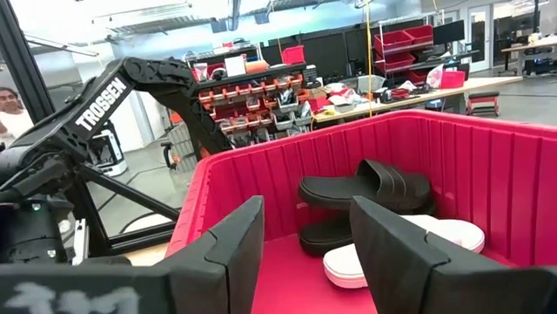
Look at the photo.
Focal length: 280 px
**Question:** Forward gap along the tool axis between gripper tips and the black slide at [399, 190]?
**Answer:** 325 mm.

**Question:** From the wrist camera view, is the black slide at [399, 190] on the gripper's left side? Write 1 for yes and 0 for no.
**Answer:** 0

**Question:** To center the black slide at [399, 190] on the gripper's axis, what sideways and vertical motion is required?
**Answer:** Right by 188 mm; down by 161 mm.

